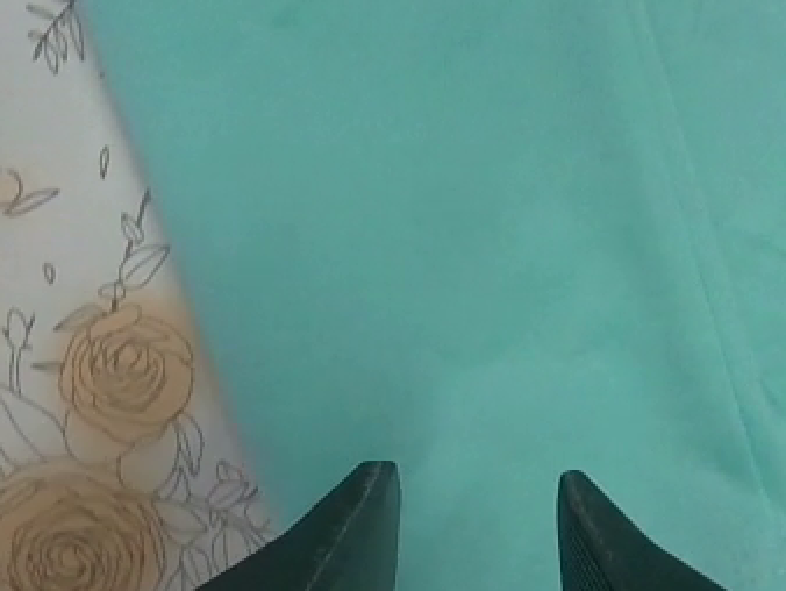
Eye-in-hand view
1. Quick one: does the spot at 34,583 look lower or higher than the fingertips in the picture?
Lower
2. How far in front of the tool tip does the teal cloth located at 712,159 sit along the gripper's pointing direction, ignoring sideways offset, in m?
0.088
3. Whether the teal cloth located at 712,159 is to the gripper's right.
Yes
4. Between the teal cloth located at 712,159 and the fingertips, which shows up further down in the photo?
The fingertips
